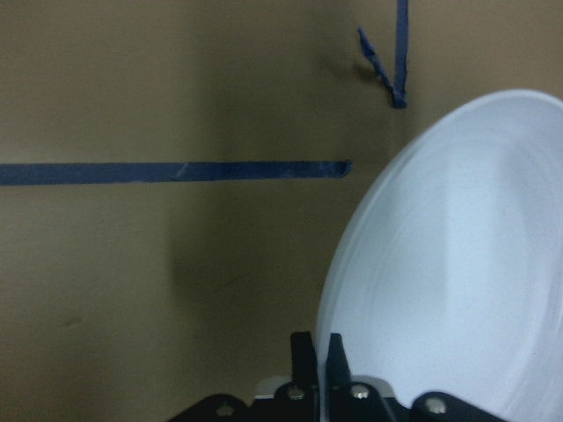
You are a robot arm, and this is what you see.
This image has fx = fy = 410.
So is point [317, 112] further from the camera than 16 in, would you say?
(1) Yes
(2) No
2
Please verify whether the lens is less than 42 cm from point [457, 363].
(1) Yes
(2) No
1
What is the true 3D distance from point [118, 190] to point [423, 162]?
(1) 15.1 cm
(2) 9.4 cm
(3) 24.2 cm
1
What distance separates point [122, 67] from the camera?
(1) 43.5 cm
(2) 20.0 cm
2
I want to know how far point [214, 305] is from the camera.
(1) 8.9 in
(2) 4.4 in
1
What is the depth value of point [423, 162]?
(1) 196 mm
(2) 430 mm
1
